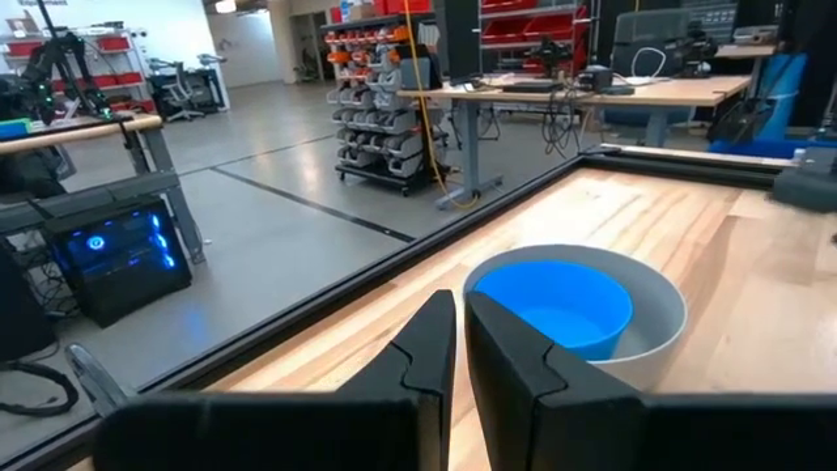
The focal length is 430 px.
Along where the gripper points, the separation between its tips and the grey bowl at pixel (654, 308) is 7.7 in.
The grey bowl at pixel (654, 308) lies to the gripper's right.
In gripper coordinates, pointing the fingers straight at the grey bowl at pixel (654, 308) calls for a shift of 6.8 in to the right and 4.3 in down.
